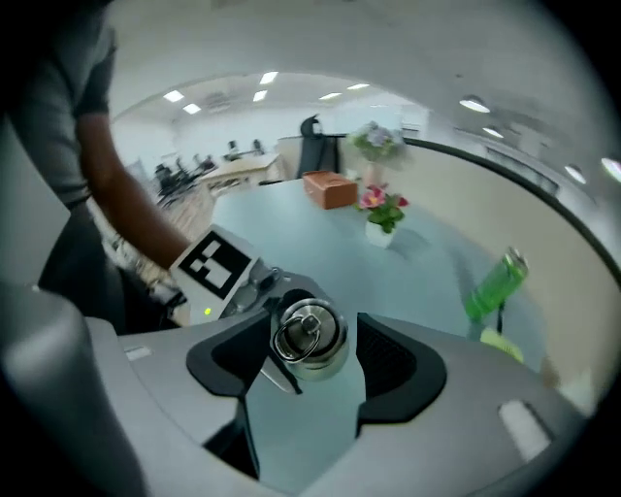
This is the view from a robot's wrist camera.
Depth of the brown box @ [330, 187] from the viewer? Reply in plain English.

The distance from the camera to the brown box @ [330, 187] is 19.0 inches.

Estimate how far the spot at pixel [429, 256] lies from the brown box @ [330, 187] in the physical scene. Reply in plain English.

The distance from the brown box @ [330, 187] to the spot at pixel [429, 256] is 14.6 inches.

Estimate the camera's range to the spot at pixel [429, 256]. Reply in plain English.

The distance between the lens and the spot at pixel [429, 256] is 12.8 inches.

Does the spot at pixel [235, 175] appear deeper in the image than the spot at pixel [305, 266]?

yes

